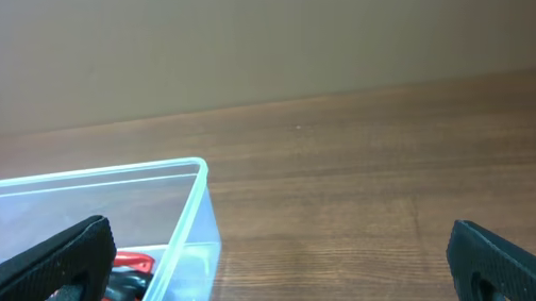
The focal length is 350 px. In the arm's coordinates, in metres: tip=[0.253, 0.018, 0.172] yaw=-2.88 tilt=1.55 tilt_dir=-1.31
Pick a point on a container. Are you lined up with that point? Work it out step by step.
Container: pixel (3, 214)
Spot straight below the gripper: below the picture
Gap right in the picture ≈ -0.319 m
Gap up in the picture ≈ 0.202 m
Picture right, in the arm's axes = (cos(yaw), sin(yaw)) = (cos(-2.88), sin(-2.88)) = (-0.966, -0.259)
Picture up, in the arm's axes = (-sin(yaw), cos(yaw)) = (0.259, -0.966)
Move = gap right · picture right + gap up · picture up = -0.319 · (-0.966, -0.259) + 0.202 · (0.259, -0.966) = (0.360, -0.113) m
New position = tip + move = (0.253, 0.018) + (0.360, -0.113) = (0.613, -0.095) m
Length of the move = √(0.360² + (-0.113)²) = 0.377 m
Lined up (within 0.02 m)? 0.377 ≥ 0.02, so no
